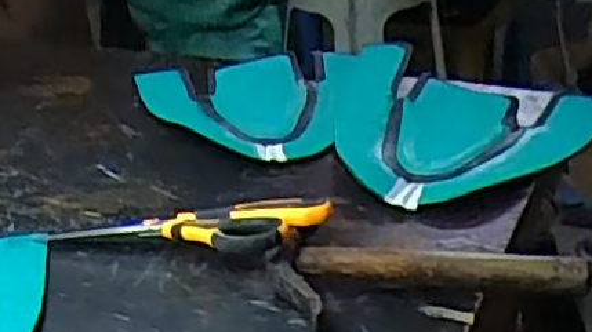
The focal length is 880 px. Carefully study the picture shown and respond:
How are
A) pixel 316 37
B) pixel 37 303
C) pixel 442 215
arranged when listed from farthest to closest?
pixel 316 37, pixel 442 215, pixel 37 303

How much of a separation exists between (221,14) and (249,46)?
100 millimetres

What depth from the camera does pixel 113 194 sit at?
673mm

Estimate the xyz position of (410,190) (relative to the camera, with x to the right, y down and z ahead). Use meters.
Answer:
(0.080, 0.018, 0.629)

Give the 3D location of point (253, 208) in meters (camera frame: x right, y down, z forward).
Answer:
(-0.028, 0.028, 0.579)

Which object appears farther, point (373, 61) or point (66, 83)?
point (66, 83)

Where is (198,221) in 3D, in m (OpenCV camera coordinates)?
(-0.065, 0.036, 0.576)

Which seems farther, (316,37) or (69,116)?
(316,37)

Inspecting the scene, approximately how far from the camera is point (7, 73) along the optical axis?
0.88 metres

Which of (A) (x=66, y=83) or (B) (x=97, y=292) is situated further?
(A) (x=66, y=83)

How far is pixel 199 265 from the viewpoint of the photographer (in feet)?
1.90

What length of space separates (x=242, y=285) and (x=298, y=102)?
0.882 ft

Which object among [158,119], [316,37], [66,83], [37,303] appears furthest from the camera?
[316,37]

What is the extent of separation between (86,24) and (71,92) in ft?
6.04

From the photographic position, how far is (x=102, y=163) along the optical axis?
72.0 centimetres

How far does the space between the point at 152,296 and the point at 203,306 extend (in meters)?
0.04

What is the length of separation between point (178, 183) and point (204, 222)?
0.11m

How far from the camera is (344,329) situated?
1.667ft

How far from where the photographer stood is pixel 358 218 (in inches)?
24.01

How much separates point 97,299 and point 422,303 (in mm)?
204

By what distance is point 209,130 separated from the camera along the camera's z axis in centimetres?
72.0

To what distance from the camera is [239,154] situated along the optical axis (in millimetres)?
690

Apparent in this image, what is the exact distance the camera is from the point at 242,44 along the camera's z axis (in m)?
2.06
